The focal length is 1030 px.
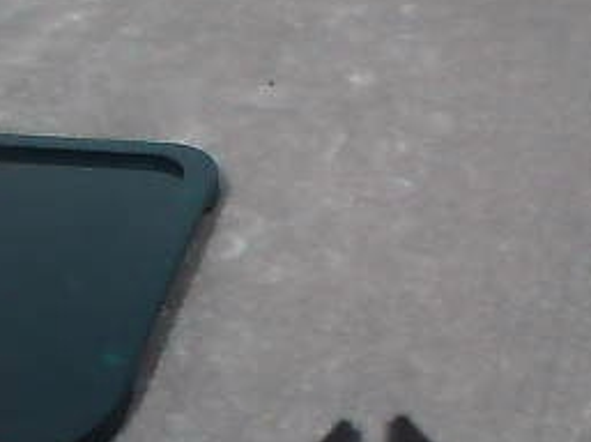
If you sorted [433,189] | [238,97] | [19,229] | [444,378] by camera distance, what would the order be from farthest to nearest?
[238,97]
[433,189]
[19,229]
[444,378]

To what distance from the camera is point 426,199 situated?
384mm

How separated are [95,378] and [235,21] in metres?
0.27

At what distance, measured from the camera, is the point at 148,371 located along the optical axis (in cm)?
30.9

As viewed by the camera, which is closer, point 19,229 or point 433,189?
point 19,229

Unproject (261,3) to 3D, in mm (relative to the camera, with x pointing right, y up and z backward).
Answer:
(-18, 113, -541)

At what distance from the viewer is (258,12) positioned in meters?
0.53

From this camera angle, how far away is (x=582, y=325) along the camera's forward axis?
1.055 ft

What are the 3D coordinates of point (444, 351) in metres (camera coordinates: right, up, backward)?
(0.046, -0.040, -0.314)

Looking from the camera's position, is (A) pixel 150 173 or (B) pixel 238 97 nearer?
(A) pixel 150 173

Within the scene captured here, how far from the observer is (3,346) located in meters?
0.31

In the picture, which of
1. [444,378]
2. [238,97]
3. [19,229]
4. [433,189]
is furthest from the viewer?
[238,97]

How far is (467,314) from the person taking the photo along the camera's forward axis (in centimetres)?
32.7

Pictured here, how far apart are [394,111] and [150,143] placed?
0.347ft

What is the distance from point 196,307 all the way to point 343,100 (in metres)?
0.15

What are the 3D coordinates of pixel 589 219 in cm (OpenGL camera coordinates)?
(10.7, 0.0, -37.1)

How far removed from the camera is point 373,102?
0.45 meters

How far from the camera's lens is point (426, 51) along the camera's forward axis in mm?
491

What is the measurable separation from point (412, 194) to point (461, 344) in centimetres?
8.6

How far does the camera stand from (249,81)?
0.47 m

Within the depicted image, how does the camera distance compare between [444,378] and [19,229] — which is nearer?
[444,378]

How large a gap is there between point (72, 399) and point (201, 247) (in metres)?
0.08

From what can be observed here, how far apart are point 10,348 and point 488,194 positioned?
17.9 cm
